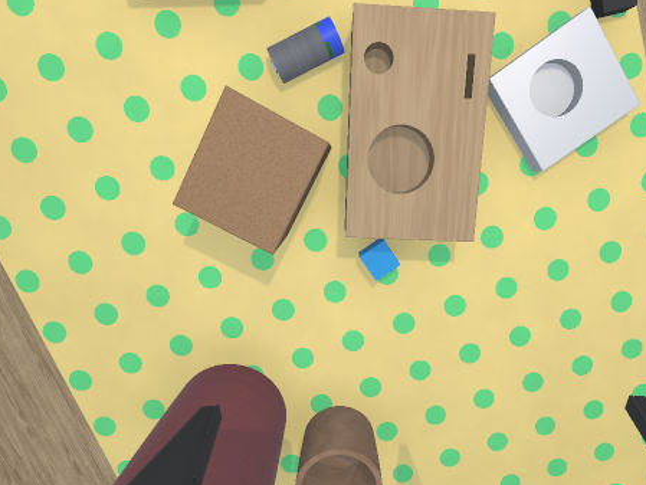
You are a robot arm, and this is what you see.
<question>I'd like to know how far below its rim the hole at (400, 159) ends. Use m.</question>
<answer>0.02 m</answer>
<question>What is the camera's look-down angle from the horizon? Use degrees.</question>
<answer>81°</answer>
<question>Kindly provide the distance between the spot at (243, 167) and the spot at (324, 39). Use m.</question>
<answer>0.12 m</answer>
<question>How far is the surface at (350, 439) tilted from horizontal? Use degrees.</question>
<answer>89°</answer>
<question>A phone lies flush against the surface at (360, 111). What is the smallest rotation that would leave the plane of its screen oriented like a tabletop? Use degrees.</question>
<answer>0°</answer>
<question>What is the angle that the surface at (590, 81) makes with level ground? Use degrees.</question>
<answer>2°</answer>
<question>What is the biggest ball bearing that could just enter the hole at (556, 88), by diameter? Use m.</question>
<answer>0.04 m</answer>
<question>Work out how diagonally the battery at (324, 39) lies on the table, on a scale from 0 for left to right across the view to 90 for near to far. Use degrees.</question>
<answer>27°</answer>
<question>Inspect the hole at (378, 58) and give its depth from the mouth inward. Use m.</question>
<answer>0.02 m</answer>
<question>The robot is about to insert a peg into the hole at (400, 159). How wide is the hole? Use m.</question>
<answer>0.05 m</answer>
